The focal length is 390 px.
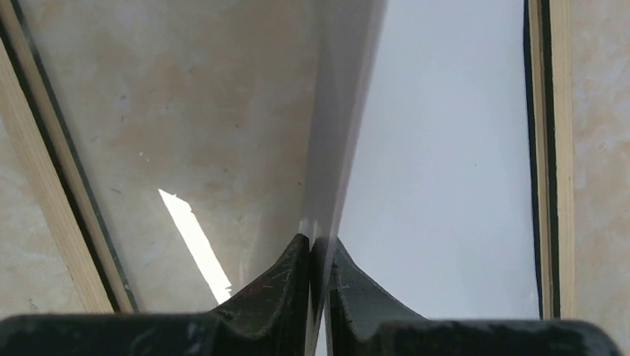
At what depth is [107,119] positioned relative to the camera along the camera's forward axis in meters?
0.227

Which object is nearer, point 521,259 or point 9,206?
point 9,206

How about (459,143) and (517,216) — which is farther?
(517,216)

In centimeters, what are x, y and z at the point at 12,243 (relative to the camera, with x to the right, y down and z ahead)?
(-18.0, 3.9, 23.3)

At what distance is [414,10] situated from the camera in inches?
9.69

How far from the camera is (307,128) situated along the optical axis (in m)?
0.250

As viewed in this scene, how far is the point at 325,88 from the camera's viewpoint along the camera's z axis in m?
0.250

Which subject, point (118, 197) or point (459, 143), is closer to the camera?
point (118, 197)

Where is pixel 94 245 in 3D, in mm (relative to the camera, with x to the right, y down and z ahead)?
(-136, 42, 240)

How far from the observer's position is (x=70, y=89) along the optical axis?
221 mm

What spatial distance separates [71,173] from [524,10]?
30.7 cm

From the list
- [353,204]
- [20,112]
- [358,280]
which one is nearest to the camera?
[358,280]

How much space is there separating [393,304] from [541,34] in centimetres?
25.1

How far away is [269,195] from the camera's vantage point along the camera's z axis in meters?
0.255

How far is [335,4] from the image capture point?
9.40 inches

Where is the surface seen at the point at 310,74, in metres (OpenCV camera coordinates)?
(-0.003, -0.064, 0.243)

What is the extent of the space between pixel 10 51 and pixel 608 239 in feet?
1.449

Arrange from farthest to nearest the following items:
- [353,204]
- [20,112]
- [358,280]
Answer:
1. [353,204]
2. [20,112]
3. [358,280]

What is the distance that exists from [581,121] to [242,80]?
25.2 cm

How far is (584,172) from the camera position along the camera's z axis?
0.297 meters

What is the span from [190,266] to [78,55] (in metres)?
0.140

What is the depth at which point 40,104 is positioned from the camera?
21.9 cm

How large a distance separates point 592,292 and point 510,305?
0.083 metres
